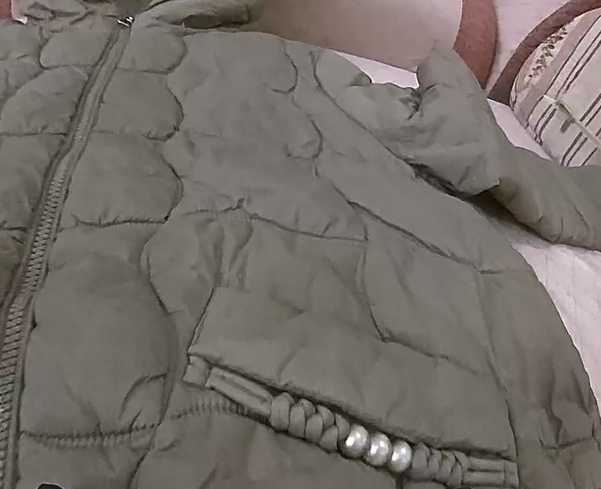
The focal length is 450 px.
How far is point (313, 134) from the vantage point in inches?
12.33

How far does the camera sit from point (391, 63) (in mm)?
645

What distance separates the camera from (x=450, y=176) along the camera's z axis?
0.313m

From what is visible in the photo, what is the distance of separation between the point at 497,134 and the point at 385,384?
0.798 ft

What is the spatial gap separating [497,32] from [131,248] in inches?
30.02

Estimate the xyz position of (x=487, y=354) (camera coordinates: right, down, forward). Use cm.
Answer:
(9.0, 4.8, 19.6)

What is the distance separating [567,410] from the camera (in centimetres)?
18.1

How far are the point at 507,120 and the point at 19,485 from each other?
29.22 inches

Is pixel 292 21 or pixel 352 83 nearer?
pixel 352 83

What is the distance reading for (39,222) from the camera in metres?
0.177

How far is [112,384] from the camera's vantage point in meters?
0.127

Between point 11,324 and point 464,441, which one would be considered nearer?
point 11,324

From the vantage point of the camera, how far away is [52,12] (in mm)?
346

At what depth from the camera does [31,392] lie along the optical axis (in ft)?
0.386

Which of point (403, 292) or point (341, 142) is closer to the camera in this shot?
point (403, 292)

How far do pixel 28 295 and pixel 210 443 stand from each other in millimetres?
91

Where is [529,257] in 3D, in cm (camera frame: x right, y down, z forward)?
(19.8, 0.1, 35.6)

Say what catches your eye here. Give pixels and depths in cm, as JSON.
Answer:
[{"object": "olive jacket", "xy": [147, 265], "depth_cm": 16.9}]
